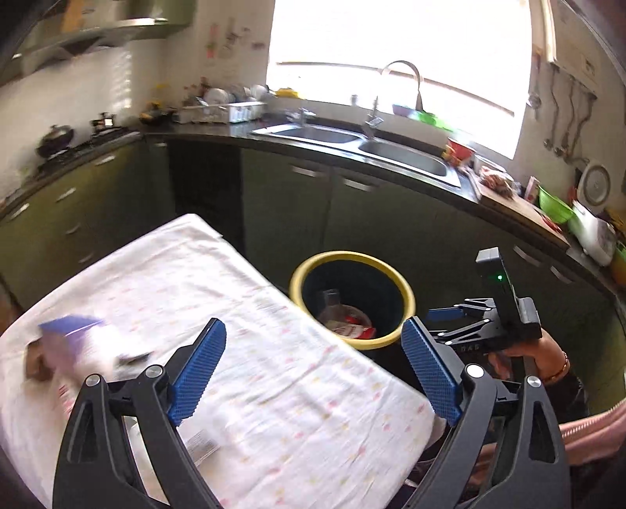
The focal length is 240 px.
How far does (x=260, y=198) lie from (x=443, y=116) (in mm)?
988

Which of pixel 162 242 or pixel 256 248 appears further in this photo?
pixel 256 248

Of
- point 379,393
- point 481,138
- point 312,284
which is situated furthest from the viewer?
point 481,138

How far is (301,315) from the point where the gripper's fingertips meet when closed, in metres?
0.199

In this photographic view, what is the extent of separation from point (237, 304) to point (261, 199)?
0.692 metres

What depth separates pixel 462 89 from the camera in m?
0.790

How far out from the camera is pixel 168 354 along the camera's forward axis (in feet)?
0.812

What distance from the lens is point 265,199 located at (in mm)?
927

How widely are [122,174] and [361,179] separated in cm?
138.0

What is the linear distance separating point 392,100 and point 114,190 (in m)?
1.672

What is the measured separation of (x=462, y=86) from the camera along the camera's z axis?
776 mm

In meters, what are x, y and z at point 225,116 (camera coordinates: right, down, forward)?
(-0.456, -0.758, 1.069)

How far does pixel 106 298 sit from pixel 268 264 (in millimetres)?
869

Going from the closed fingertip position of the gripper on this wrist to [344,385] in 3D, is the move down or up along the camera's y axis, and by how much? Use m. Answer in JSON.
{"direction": "down", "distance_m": 0.112}

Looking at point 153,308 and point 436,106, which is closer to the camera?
point 153,308

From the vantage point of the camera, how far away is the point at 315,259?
487mm

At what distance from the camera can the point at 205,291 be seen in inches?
13.15

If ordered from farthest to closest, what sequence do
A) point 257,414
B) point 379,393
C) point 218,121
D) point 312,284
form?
point 218,121 > point 312,284 > point 379,393 > point 257,414

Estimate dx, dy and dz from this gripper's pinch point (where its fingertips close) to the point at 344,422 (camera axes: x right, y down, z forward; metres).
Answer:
(0.037, 0.142, 0.084)

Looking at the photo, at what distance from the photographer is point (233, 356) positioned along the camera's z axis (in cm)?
26.3

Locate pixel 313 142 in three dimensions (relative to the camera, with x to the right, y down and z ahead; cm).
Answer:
(1.1, -40.9, 78.5)

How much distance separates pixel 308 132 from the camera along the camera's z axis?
3.488ft

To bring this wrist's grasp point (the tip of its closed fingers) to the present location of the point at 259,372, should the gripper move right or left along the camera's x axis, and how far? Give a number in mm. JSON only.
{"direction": "left", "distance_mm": 59}

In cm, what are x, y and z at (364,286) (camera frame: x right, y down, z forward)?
(12.2, 6.2, 53.4)

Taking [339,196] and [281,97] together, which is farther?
[281,97]

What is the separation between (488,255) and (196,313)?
0.370m

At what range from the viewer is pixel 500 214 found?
1.724 ft
